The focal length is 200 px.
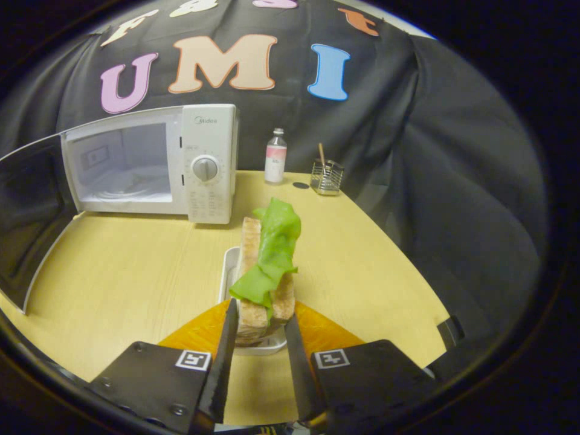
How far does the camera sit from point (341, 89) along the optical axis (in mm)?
585

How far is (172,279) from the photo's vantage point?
241 millimetres

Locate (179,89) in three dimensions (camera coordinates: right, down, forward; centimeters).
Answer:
(-36.0, -52.5, 45.1)

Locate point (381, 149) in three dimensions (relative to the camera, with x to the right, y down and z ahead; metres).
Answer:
(0.433, -0.350, 0.774)

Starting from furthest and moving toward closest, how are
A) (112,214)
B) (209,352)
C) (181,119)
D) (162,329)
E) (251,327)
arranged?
1. (112,214)
2. (181,119)
3. (162,329)
4. (251,327)
5. (209,352)

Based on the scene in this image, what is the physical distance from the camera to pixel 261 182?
0.63m

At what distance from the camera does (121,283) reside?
0.20 metres

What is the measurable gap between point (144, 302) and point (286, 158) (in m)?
0.69

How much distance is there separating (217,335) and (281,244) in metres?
0.08

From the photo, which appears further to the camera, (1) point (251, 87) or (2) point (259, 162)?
(2) point (259, 162)

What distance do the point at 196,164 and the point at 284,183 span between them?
38.9cm

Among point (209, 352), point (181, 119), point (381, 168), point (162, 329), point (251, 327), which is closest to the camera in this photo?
point (209, 352)

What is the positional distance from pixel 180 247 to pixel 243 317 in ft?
0.85

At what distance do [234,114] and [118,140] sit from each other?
25.5 centimetres

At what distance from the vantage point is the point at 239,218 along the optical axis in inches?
16.68

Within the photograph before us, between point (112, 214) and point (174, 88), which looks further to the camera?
point (174, 88)

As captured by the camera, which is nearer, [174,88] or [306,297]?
[306,297]

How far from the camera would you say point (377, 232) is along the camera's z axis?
0.48m

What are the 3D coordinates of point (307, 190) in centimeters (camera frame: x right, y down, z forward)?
(6.1, -10.3, 63.5)

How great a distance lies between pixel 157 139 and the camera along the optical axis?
280 mm

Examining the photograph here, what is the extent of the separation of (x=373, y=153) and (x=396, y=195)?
0.25m

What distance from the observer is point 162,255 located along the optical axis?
0.28 meters

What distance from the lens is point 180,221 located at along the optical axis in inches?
14.51
